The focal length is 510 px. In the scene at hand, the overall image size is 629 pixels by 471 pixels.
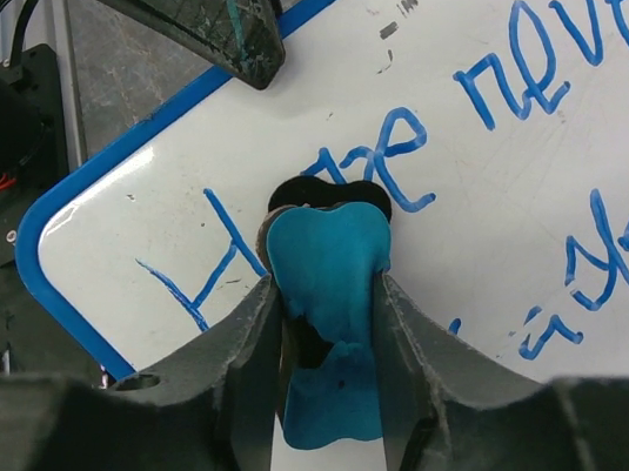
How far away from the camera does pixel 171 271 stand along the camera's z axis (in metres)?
0.152

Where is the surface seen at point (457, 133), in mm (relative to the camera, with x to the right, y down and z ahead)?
(46, -33, 160)

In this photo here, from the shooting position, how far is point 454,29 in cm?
15.4

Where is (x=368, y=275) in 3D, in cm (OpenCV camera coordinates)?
(1.4, 1.0, 13.1)

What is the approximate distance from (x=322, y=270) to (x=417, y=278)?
0.159ft

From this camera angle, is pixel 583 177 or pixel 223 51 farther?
pixel 583 177

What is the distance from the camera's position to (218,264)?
0.154 metres

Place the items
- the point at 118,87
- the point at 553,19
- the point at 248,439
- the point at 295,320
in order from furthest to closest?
the point at 118,87 → the point at 553,19 → the point at 295,320 → the point at 248,439

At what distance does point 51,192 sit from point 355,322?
0.302 feet

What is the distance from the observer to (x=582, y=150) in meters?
0.169

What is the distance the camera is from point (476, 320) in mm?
173

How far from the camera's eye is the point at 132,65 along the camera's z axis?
0.404 metres

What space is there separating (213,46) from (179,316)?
0.078 metres

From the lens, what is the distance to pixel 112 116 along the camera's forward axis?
0.386 metres

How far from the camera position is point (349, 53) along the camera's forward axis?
150mm

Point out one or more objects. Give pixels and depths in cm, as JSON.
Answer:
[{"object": "blue eraser", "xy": [329, 261], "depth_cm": 13.1}]

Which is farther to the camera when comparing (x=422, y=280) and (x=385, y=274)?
(x=422, y=280)

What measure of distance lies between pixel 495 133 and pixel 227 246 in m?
0.093
